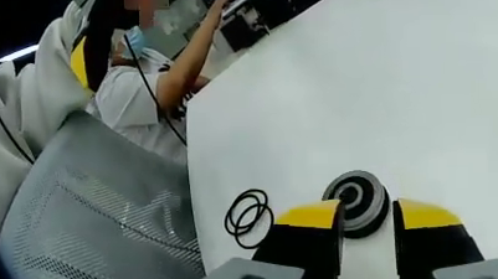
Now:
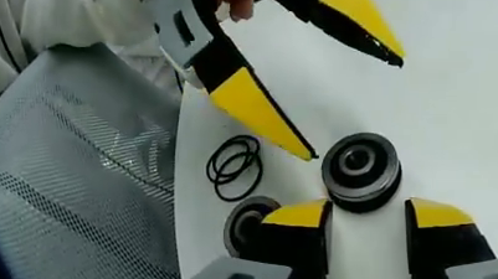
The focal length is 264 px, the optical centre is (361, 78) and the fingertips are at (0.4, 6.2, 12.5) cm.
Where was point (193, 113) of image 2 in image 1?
[200, 171]
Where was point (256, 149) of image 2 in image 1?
[265, 200]
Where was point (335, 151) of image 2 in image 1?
[330, 191]
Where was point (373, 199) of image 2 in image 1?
[364, 227]
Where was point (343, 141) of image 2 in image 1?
[336, 181]
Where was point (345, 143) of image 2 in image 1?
[338, 182]
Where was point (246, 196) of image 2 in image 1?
[263, 241]
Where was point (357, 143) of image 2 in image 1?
[347, 181]
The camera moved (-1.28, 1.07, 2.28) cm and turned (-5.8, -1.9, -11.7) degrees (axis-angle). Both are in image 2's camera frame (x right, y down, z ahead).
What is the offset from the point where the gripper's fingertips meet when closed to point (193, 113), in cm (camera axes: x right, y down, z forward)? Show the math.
Match in image 1: (200, 171)
Lens distortion: too large to triangulate
Depth ≈ 24.9 cm
Right of the camera ≈ -18.7 cm
Down from the camera ≈ 4.0 cm
From the fingertips = (right, down, depth) - fingertips = (-18.7, 4.0, 24.9) - (0.4, 6.2, 12.5) = (-19.1, -2.2, 12.4) cm
Is that point where the fingertips would close? no
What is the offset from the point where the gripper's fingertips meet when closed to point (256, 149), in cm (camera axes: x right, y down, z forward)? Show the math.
Match in image 1: (265, 200)
Lens distortion: too large to triangulate
Depth ≈ 17.8 cm
Right of the camera ≈ -7.7 cm
Down from the camera ≈ 5.3 cm
From the fingertips = (right, down, depth) - fingertips = (-7.7, 5.3, 17.8) - (0.4, 6.2, 12.5) = (-8.1, -0.9, 5.3) cm
Is that point where the fingertips would close? no
